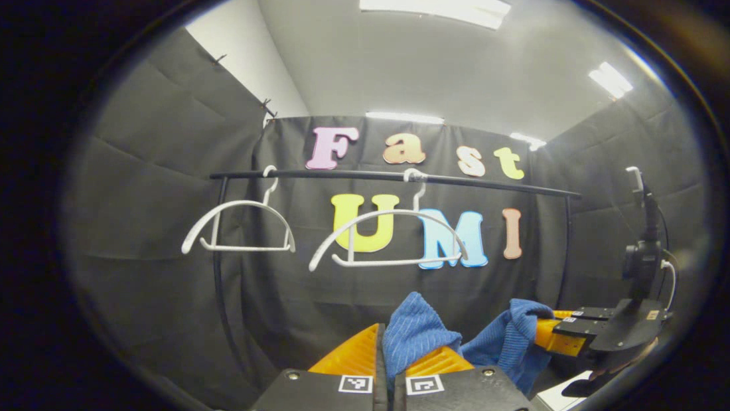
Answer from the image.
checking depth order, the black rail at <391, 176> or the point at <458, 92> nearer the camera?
the black rail at <391, 176>
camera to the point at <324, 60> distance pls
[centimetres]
179.9 centimetres
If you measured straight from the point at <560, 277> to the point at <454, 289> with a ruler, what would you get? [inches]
22.6 inches
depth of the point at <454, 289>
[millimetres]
773 millimetres
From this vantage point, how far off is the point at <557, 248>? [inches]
27.1 inches
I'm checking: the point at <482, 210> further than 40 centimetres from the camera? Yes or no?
yes
